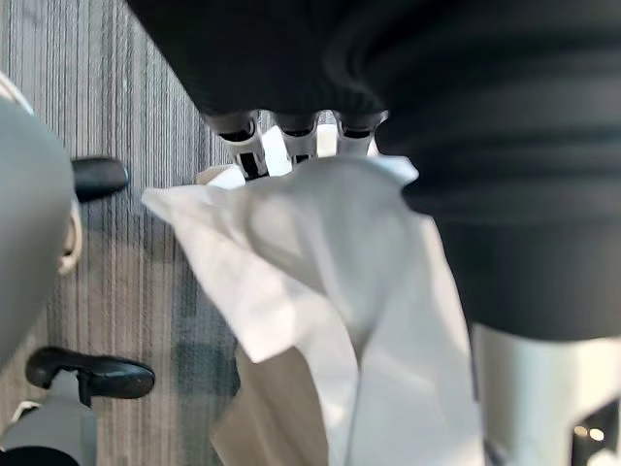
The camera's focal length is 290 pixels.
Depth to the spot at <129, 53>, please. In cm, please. 51.0 cm.
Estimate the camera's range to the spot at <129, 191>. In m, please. 0.541 m.
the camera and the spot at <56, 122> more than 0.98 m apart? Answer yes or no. No.
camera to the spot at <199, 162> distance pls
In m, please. 0.555 m.
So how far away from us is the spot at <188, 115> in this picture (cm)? 53.9 cm.
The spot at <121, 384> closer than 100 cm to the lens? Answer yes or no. Yes.
